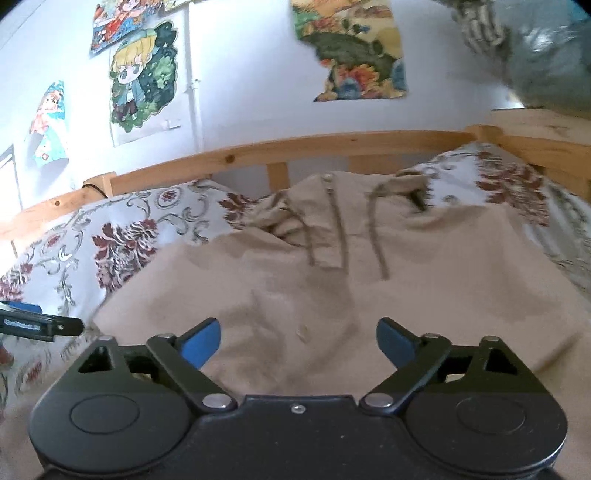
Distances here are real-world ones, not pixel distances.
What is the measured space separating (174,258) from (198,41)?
59.6cm

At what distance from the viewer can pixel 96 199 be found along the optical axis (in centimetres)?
62.5

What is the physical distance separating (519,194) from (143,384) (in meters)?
0.516

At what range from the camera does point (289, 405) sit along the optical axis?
55mm

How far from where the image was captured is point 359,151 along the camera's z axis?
0.584 meters

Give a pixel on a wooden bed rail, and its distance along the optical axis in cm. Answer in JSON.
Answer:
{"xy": [296, 148], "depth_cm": 59.4}

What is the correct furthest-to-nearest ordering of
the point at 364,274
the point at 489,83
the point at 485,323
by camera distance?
the point at 489,83
the point at 364,274
the point at 485,323

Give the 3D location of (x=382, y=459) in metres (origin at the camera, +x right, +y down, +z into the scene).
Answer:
(0.015, 0.036, 0.038)

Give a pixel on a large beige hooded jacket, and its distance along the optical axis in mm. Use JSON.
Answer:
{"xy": [369, 295], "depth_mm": 325}

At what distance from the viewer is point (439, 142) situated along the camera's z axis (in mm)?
554

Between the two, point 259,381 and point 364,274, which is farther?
point 364,274

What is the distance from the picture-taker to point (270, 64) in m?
0.574

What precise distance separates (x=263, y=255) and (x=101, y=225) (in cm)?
34.1

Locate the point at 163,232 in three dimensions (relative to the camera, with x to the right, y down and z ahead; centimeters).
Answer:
(-27.3, -4.5, 50.8)

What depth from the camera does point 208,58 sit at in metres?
0.568

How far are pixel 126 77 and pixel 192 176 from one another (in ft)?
1.409

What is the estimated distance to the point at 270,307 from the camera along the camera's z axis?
0.339 m

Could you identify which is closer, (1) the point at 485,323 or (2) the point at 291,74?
(1) the point at 485,323

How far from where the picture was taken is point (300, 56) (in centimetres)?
56.2
